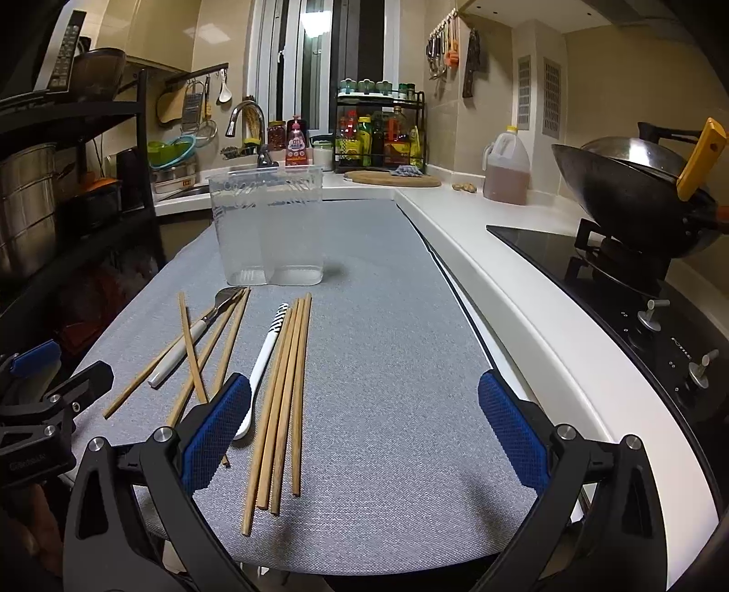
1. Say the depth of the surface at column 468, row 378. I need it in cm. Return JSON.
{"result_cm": 22.6}
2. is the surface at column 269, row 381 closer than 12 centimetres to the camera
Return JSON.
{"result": false}
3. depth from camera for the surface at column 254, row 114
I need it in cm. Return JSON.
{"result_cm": 107.5}
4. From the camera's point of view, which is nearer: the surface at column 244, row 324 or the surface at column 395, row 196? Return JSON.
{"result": "surface at column 244, row 324"}
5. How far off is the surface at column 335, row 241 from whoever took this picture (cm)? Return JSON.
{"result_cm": 49.8}
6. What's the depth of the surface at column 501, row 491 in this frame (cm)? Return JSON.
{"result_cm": 13.4}
